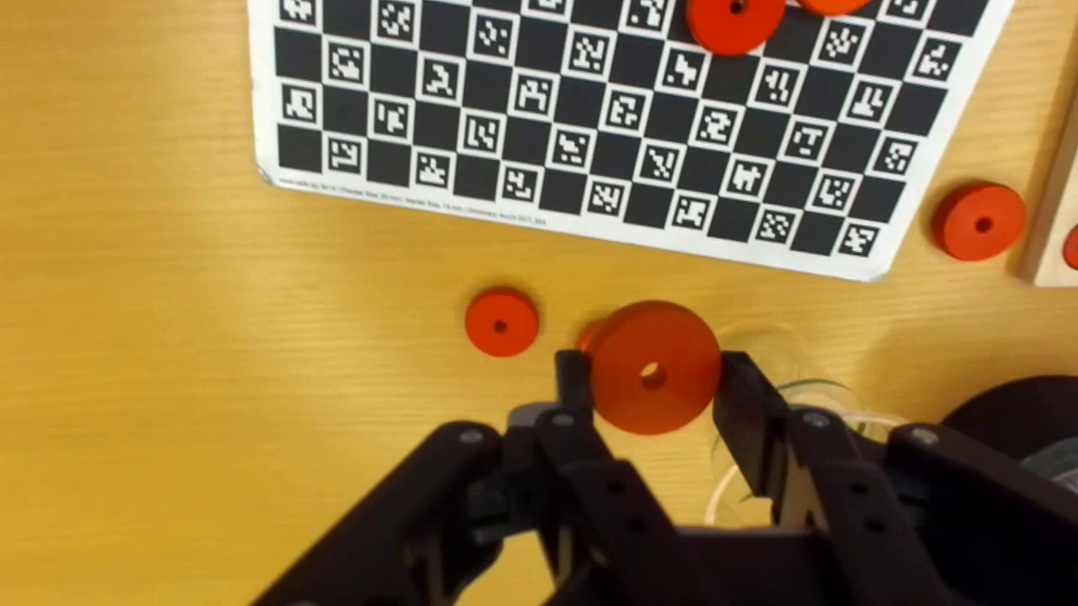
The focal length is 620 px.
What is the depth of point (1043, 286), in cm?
29.0
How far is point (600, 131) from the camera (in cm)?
26.8
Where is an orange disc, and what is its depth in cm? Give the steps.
Pixel: (627, 403)
Edges: (636, 302), (672, 431)
Span in the image = sqrt((672 - 636)^2 + (431 - 302)^2) = 134 px
Real span: about 3.7 cm
Depth = focal length * real span / span in the image = 620 * 3.7 / 134 = 17.1 cm
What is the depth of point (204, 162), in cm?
28.9
